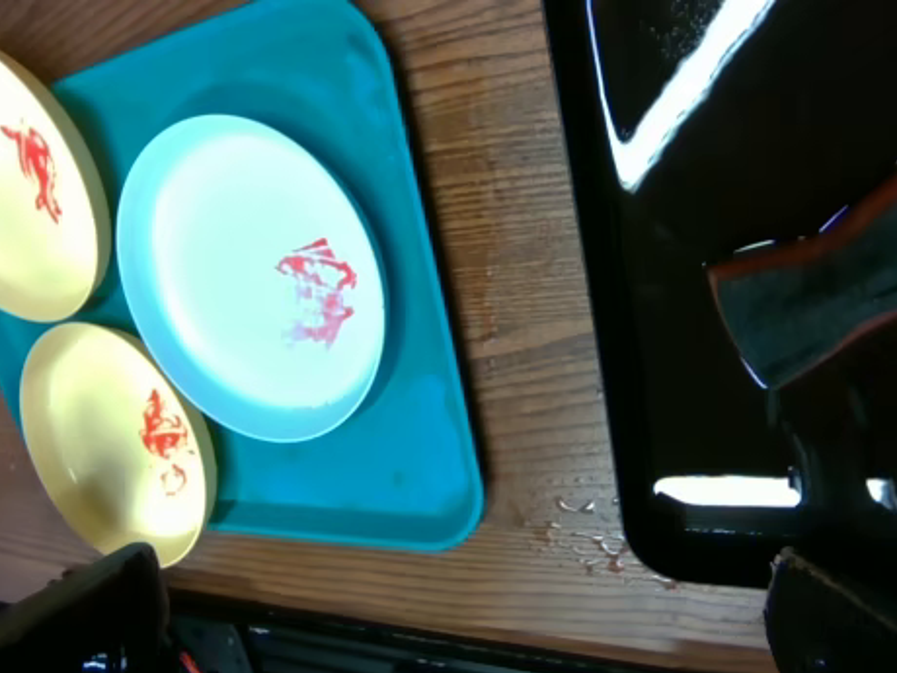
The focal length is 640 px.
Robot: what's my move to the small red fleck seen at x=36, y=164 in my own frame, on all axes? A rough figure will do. 28 cm left, 1 cm up, 34 cm forward
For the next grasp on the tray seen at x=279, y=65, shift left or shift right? left
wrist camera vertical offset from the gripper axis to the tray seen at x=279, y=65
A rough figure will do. 7 cm up
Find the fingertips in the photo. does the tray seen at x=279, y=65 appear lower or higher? higher
